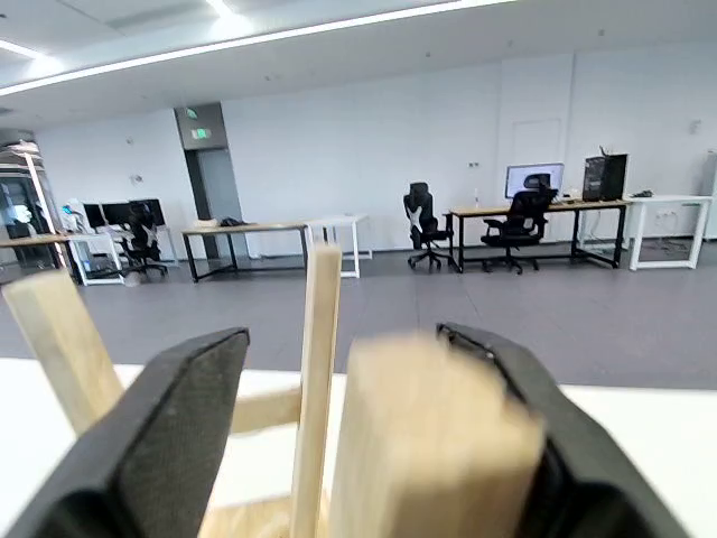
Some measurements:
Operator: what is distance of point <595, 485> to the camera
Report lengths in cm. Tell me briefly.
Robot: Around 4.7cm.
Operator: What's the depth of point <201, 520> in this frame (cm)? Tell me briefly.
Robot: Depth: 7.0cm.
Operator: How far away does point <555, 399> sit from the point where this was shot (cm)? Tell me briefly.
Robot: Maybe 6.2cm.
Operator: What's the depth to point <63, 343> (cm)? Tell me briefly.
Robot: About 11.9cm from the camera.
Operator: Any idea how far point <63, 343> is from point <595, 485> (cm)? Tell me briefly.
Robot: Roughly 15.4cm.
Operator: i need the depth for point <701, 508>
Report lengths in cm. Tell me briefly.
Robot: Roughly 25.3cm from the viewpoint.
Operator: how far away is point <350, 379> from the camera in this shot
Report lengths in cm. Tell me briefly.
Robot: Roughly 8.3cm from the viewpoint.
